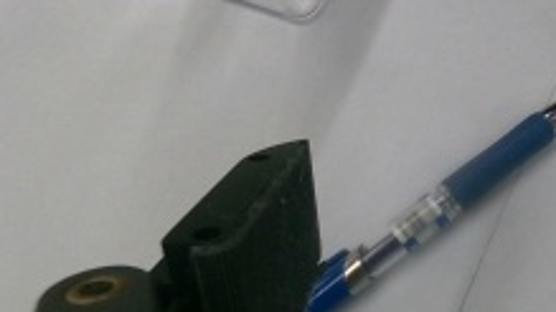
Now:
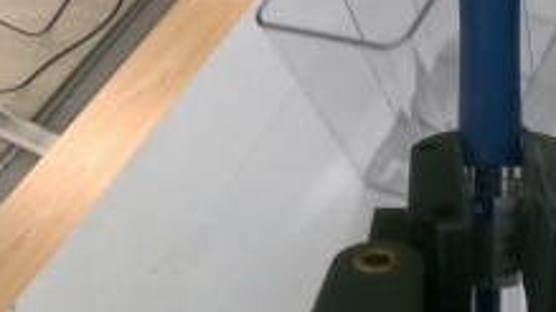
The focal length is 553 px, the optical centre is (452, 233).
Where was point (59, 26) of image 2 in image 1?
out of view
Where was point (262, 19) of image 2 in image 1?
out of view
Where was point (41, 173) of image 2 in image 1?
out of view
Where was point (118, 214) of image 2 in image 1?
out of view
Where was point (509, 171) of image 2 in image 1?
moved
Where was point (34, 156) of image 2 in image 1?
out of view
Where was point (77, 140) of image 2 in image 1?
out of view
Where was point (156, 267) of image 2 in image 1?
out of view
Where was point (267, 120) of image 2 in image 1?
out of view
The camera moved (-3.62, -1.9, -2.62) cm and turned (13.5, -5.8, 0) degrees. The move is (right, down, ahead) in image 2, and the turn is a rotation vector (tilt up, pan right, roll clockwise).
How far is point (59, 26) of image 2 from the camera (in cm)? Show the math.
Same point in image 1: out of view, so can't triangulate
Depth by eye ≈ 156.0 cm
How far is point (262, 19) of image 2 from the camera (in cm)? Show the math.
Same point in image 1: out of view, so can't triangulate
Depth by eye ≈ 19.1 cm
